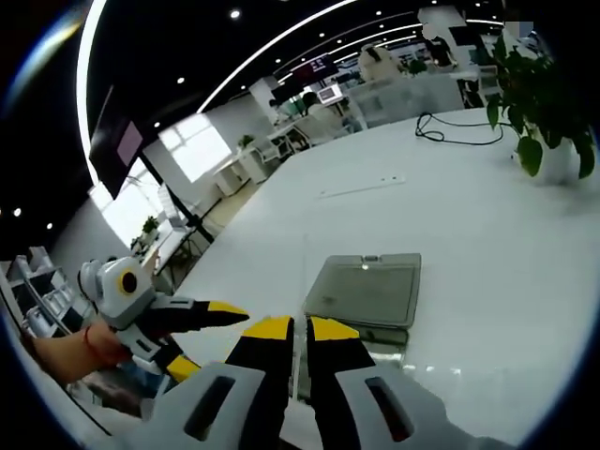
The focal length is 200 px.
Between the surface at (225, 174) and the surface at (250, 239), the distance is 4.41m.
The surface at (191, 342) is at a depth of 0.39m.
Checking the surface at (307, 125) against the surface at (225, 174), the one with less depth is the surface at (307, 125).
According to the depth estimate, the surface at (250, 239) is 0.63m from the camera.
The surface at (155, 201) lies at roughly 3.72m from the camera.
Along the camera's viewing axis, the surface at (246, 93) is 5.34m out.
